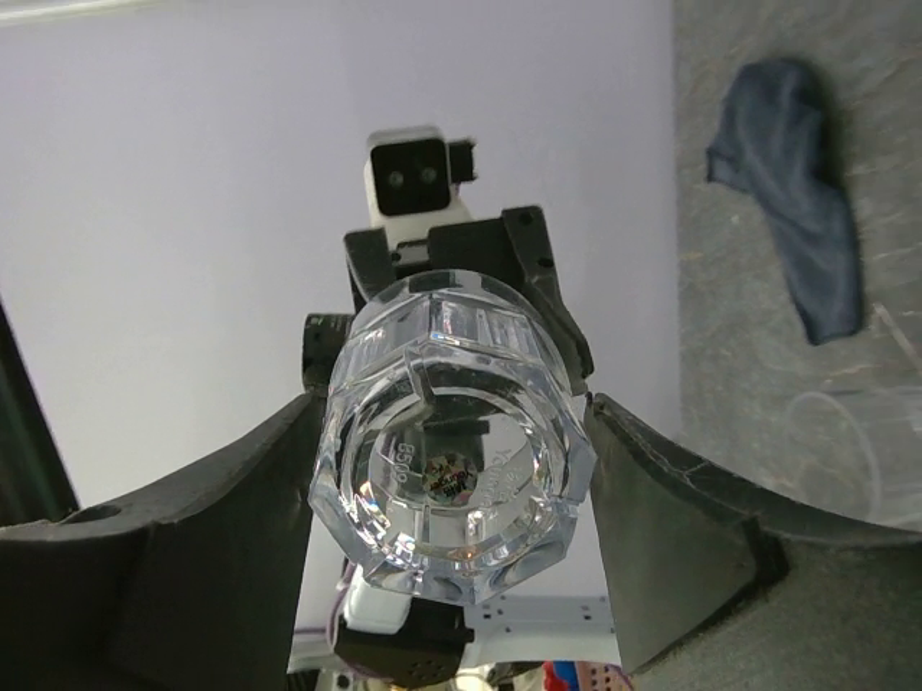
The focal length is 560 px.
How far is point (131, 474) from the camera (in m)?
0.850
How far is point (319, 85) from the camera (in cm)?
70.9
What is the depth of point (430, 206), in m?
0.310
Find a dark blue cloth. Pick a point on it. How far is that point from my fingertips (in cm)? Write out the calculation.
Where the fingertips would meet: at (453, 411), depth: about 14.9 cm
Dark blue cloth: at (770, 154), depth: about 43.5 cm
Ahead = object depth - fingertip depth = 43.5 - 14.9 = 28.6 cm
Right of the fingertips: about 24.3 cm
Down from the fingertips: about -16.7 cm
Total distance = sqrt(ahead^2 + right^2 + down^2) = sqrt(28.6^2 + 24.3^2 + (-16.7)^2) = 41.1 cm
